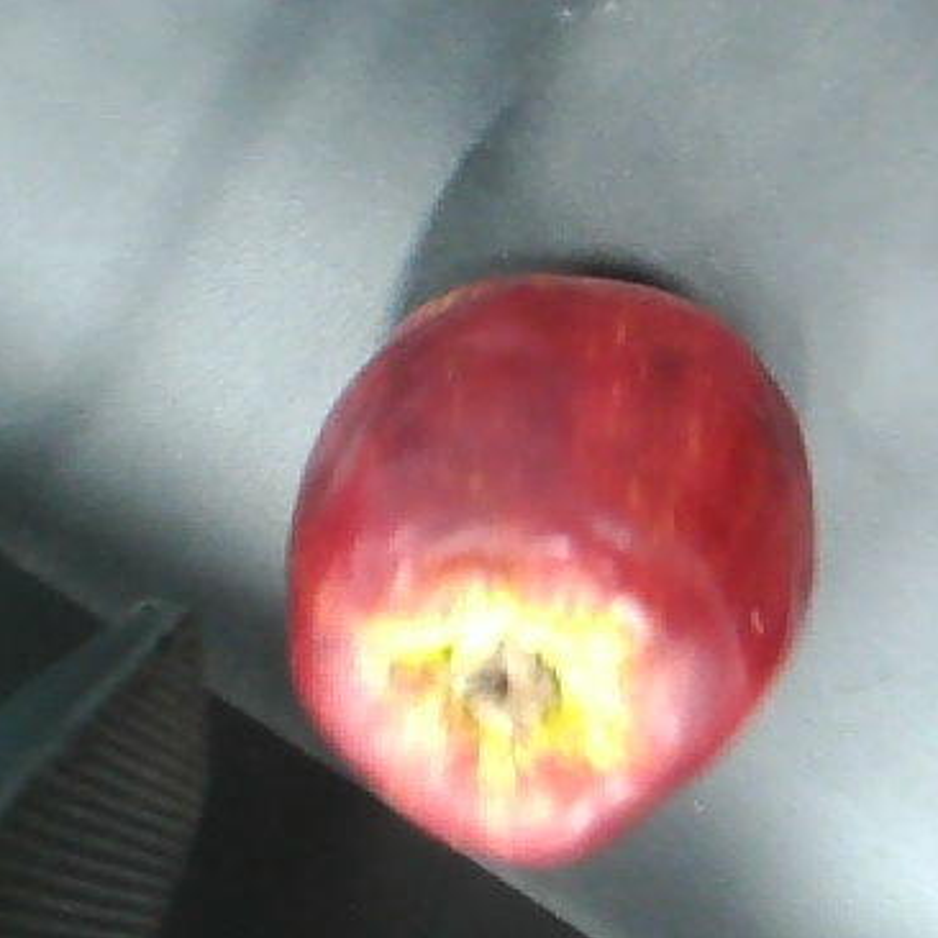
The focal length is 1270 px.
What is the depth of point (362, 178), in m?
0.21
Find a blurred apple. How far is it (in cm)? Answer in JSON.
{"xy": [554, 557], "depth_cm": 15.5}
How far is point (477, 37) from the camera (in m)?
0.20
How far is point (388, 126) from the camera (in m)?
0.21
